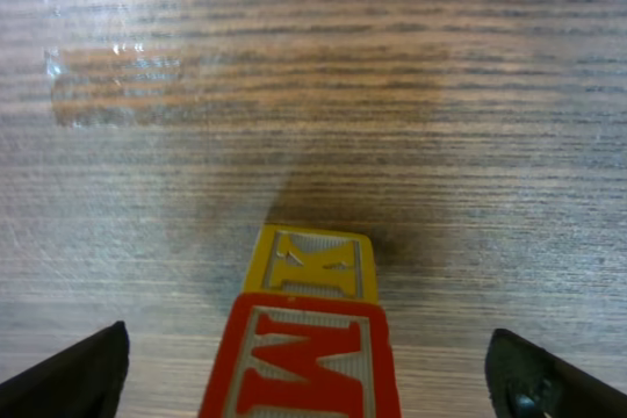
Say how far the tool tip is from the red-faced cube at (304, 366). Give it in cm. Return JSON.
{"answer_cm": 3.3}
